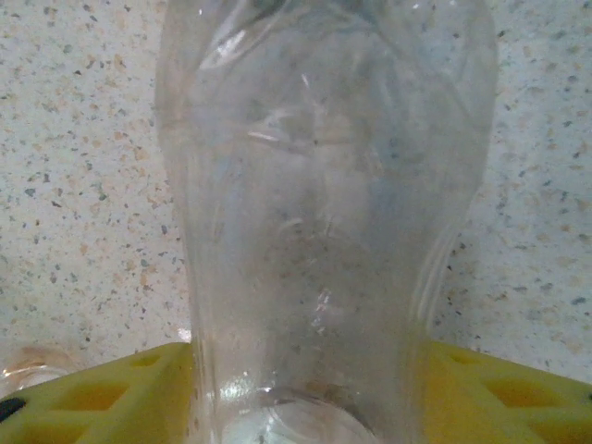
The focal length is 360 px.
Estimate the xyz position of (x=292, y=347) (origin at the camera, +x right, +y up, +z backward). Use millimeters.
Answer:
(-2, -42, -124)

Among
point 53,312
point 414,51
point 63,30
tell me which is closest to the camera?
point 414,51

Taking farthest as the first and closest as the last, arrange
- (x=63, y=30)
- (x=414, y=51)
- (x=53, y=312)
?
(x=53, y=312), (x=63, y=30), (x=414, y=51)

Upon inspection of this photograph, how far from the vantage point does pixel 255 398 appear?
13.0 centimetres

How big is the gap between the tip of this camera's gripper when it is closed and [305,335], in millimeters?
29

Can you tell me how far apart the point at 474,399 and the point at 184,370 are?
62mm

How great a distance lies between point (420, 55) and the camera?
98 millimetres

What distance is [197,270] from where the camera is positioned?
0.413ft

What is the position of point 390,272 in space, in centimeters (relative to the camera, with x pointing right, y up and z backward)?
(2.9, -1.4, -11.1)

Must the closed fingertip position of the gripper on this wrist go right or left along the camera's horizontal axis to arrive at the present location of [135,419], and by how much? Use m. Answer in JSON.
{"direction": "left", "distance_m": 0.029}

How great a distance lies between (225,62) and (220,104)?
1.3cm

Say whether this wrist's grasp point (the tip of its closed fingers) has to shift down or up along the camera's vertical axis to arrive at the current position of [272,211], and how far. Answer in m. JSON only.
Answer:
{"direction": "up", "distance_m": 0.039}

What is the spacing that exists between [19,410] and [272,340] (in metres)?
0.076

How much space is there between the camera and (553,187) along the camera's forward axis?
0.320 ft

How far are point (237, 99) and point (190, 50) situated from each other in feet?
0.070

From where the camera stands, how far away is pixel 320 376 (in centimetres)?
12.4

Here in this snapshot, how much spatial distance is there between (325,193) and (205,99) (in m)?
0.048

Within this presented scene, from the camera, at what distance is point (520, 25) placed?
0.301 ft

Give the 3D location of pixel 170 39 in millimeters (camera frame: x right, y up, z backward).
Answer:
(-40, 58, -112)

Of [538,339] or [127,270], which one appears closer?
[538,339]

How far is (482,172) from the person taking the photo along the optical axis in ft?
0.330

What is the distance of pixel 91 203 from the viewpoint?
0.426ft

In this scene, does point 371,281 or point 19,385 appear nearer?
point 371,281

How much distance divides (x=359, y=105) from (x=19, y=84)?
0.119 meters

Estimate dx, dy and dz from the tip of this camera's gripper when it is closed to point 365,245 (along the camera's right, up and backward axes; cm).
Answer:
(2.0, 2.8, -1.9)

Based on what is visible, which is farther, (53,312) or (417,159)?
(53,312)

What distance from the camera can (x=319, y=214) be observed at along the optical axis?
113 mm
